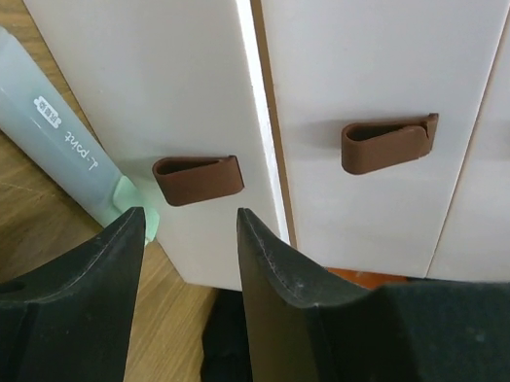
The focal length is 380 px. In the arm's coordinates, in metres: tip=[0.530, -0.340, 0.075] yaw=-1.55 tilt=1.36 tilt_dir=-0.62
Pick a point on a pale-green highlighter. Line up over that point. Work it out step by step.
Pale-green highlighter: at (38, 124)
Going straight down, the gripper lands at: (85, 212)
Error right in the image ≈ -0.042 m
Error up in the image ≈ 0.032 m
Image right, in the arm's axes = (cos(yaw), sin(yaw)) = (cos(-1.55), sin(-1.55)) = (0.021, -1.000)
Image up, in the arm's axes = (-sin(yaw), cos(yaw)) = (1.000, 0.021)
Move = error right · image right + error up · image up = -0.042 · (0.021, -1.000) + 0.032 · (1.000, 0.021) = (0.031, 0.043) m
Goal = tip + move = (0.530, -0.340) + (0.031, 0.043) = (0.561, -0.297) m
Length of the move = √(0.031² + 0.043²) = 0.053 m
Already lined up (within 0.02 m)? 0.053 ≥ 0.02, so no
